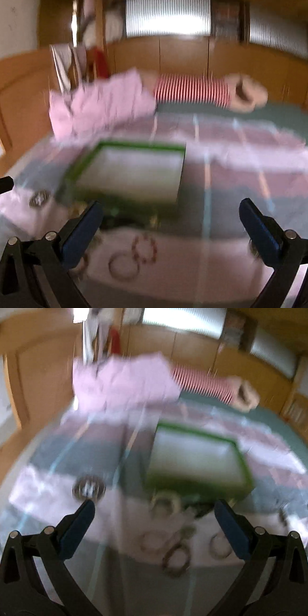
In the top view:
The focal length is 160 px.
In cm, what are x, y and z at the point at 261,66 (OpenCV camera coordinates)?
(86.4, -73.4, 99.2)

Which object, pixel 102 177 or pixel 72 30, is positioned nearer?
pixel 102 177

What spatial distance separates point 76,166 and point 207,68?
117.8 cm

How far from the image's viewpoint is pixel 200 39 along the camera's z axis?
999 millimetres

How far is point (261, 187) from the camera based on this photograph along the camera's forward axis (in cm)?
37.3

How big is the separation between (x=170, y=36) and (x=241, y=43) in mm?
566

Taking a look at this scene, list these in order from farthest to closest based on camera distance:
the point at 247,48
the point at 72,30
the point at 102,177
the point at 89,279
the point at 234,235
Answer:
the point at 72,30 > the point at 247,48 > the point at 102,177 > the point at 234,235 > the point at 89,279

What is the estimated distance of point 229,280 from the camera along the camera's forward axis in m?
0.20

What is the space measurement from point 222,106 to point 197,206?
2.589ft

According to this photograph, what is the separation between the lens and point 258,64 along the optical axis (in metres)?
0.99

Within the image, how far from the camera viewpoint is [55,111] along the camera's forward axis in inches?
26.26

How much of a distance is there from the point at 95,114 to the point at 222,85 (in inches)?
32.24

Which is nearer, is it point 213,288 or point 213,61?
point 213,288

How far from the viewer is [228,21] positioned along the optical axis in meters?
1.01

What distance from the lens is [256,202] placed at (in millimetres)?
332

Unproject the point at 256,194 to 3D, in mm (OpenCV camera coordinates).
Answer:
(261, 106, 355)

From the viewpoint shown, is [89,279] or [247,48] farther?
[247,48]

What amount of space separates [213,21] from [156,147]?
1.24 m

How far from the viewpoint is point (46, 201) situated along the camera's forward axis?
0.38 meters

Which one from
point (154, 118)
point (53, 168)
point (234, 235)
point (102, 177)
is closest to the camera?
point (234, 235)

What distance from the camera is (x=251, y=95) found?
2.865 ft

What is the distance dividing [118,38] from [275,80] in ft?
4.56

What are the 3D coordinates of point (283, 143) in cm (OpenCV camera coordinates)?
(54.6, -4.4, 53.9)
